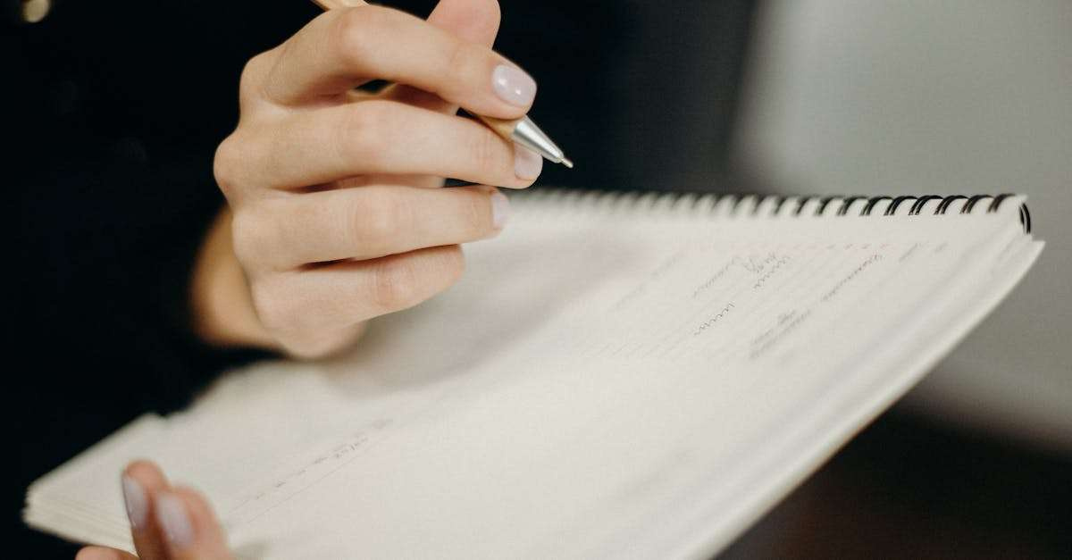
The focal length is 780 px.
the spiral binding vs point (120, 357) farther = point (120, 357)
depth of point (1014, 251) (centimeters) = 14
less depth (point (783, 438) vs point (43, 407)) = point (783, 438)
